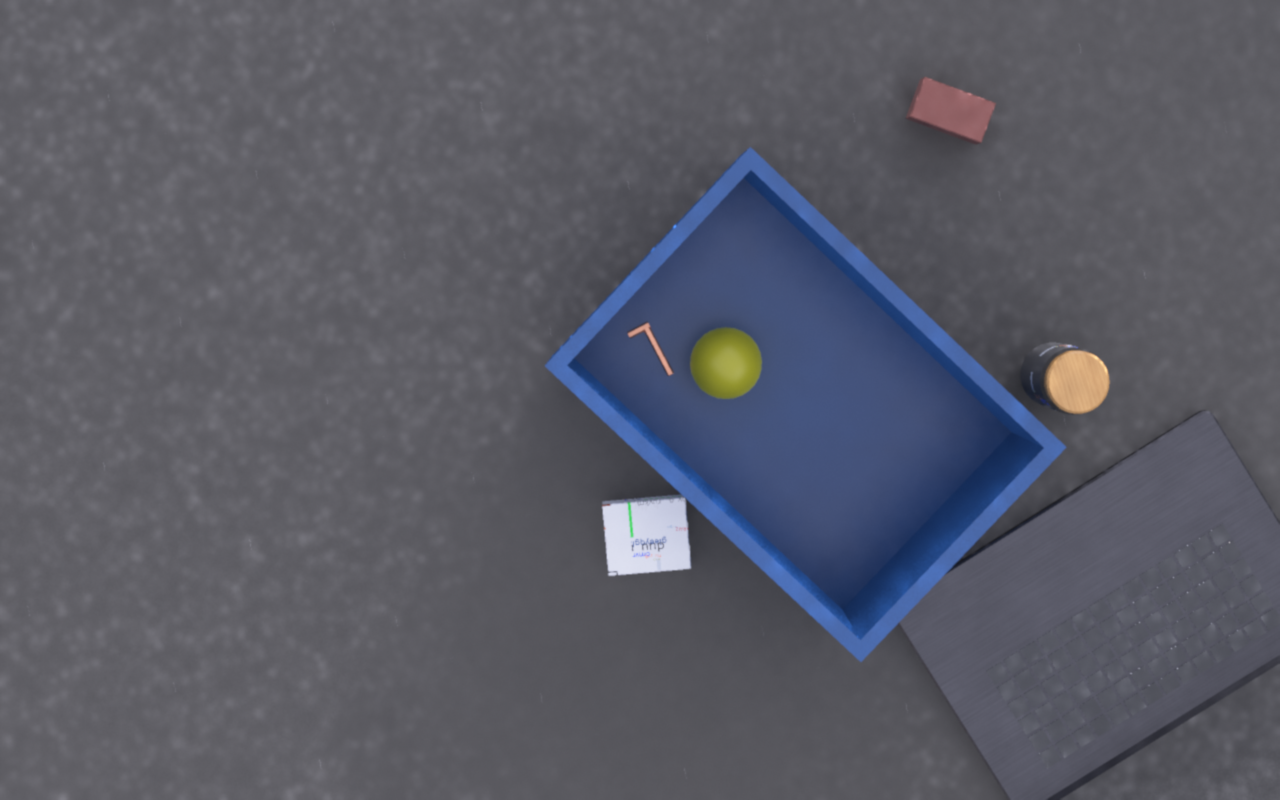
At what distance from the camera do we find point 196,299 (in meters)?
2.10

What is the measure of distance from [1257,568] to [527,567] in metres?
0.69

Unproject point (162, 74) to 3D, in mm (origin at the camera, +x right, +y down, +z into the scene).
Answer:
(-447, -305, 2081)

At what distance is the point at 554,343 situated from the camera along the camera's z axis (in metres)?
2.10

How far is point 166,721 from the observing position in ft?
6.96

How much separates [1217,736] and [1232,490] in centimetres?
23.1

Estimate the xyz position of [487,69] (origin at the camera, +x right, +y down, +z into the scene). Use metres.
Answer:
(-0.143, -0.310, 2.082)

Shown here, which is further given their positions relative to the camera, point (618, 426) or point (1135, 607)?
point (1135, 607)

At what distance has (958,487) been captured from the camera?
2.11m

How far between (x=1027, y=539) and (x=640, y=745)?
41.7 cm

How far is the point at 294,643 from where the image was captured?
2.12 meters

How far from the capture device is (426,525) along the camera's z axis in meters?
2.11

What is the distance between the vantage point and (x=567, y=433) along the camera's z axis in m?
2.10

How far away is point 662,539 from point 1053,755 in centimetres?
42.8

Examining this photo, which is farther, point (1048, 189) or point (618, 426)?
point (1048, 189)

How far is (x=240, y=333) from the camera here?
6.882 feet
